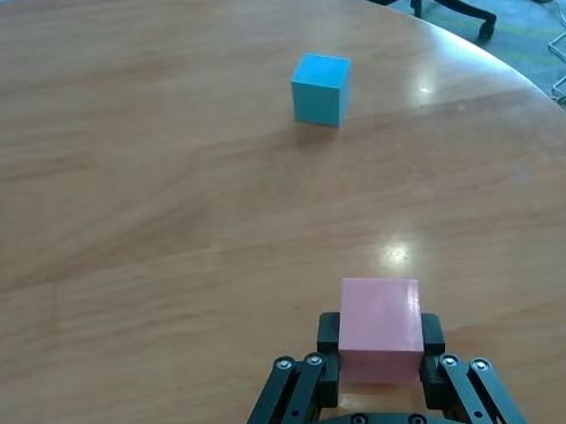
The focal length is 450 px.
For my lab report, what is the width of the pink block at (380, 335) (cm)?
2.9 cm
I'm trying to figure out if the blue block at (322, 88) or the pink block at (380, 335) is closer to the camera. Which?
The pink block
